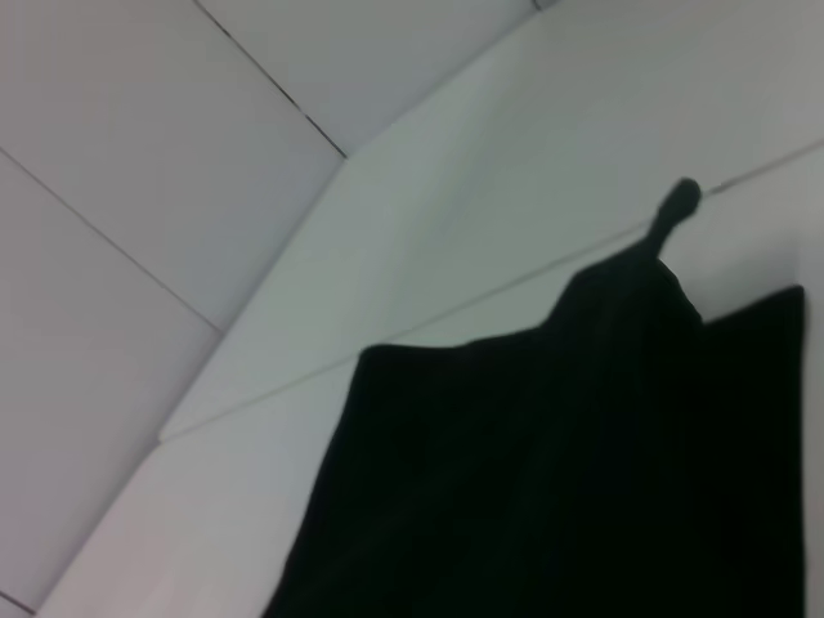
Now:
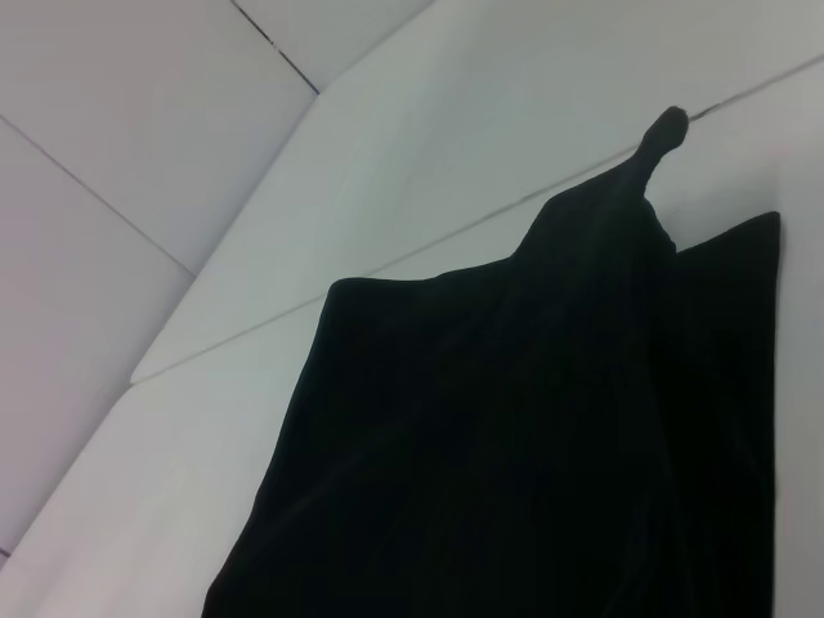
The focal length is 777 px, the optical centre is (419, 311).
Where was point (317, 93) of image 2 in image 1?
[344, 157]
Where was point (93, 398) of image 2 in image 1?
[122, 455]
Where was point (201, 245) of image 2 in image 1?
[230, 304]
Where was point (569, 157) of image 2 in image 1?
[593, 226]
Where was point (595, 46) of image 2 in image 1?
[616, 119]
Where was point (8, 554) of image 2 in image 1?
[33, 612]
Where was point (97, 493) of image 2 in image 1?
[125, 552]
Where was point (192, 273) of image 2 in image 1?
[221, 331]
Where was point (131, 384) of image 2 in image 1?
[160, 442]
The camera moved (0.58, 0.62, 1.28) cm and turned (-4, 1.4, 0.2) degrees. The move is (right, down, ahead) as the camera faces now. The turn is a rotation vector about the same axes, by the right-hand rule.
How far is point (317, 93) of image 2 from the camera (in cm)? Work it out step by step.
In image 1: (344, 157)
Lens distortion: small
Corrected for the turn = (344, 157) rotated by (4, -1.4, -0.2) degrees = (323, 100)
Parallax in y = 100 - 93 = 7 px, too small to triangulate
Estimated depth ≈ 123.0 cm
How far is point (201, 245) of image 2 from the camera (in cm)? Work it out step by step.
In image 1: (230, 304)
Lens distortion: small
Corrected for the turn = (230, 304) rotated by (4, -1.4, -0.2) degrees = (209, 250)
Parallax in x = 209 - 201 = 8 px, too small to triangulate
Estimated depth ≈ 102.2 cm
